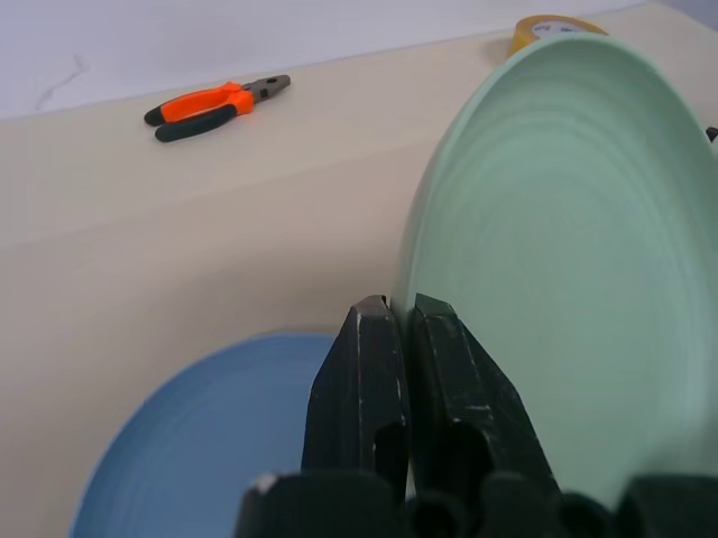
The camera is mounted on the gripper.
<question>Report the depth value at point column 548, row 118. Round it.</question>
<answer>~15 cm.</answer>
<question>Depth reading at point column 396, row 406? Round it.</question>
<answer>~7 cm.</answer>
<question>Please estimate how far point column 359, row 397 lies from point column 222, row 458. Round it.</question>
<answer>~19 cm.</answer>
